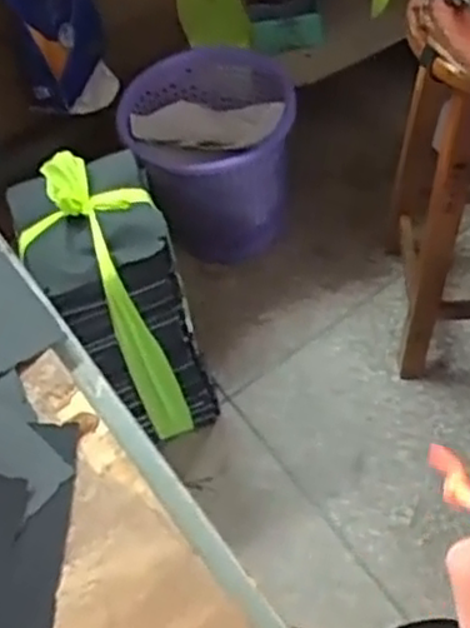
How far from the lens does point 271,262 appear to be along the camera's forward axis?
1.468 m

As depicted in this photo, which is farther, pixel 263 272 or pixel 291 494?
pixel 263 272

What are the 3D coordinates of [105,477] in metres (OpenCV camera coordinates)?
(-0.064, 0.080, 0.428)

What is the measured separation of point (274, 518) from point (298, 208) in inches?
22.09

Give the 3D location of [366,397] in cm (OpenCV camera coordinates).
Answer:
(20.8, 13.0, 131.4)

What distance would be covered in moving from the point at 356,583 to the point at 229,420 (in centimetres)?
31.9

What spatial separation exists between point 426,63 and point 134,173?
17.03 inches

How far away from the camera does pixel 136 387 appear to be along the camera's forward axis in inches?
46.70

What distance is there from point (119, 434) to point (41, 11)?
43.05 inches

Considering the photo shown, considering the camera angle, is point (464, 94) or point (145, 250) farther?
point (145, 250)

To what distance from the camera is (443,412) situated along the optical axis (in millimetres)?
1278

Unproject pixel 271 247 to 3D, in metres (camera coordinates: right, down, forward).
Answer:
(0.066, -0.120, 1.465)

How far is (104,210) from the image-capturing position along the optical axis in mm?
1035

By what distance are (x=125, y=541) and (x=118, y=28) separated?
5.313 ft

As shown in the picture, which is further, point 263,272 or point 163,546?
point 263,272

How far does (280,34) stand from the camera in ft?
4.985

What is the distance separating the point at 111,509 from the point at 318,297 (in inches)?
41.63

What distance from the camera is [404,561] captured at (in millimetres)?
1173

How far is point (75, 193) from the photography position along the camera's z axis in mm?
1050

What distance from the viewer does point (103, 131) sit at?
1481mm

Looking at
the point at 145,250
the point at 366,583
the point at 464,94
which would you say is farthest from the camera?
the point at 366,583

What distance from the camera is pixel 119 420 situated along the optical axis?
0.458 meters

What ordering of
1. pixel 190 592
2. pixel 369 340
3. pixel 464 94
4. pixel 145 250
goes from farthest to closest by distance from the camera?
pixel 369 340 → pixel 145 250 → pixel 464 94 → pixel 190 592
